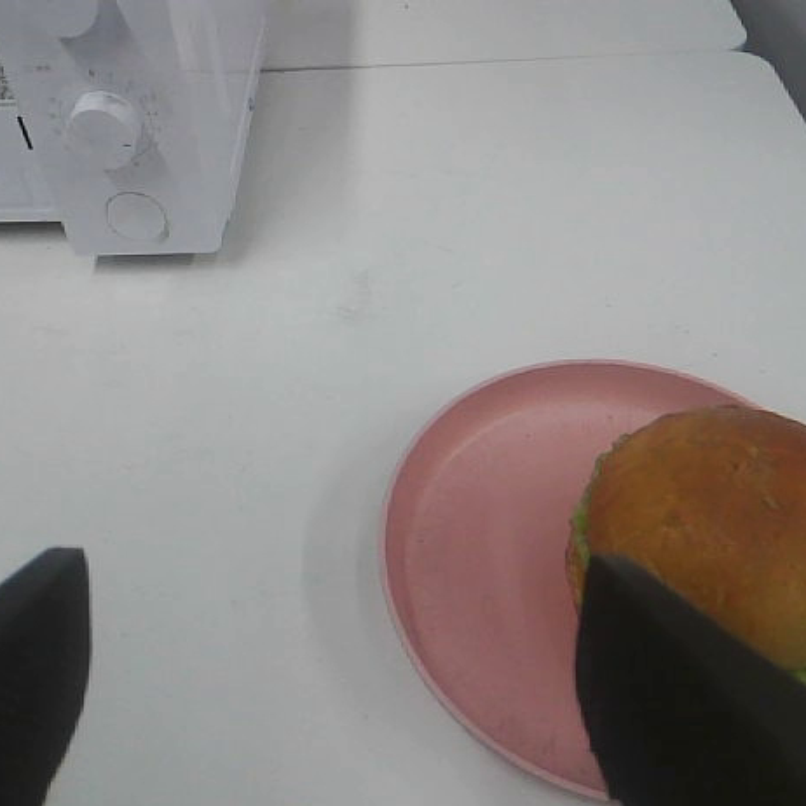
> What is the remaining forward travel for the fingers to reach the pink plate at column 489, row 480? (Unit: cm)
approx. 26.8 centimeters
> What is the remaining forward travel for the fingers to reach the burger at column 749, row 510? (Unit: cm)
approx. 14.2 centimeters
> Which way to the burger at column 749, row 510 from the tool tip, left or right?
right
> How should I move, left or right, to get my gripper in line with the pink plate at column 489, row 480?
right
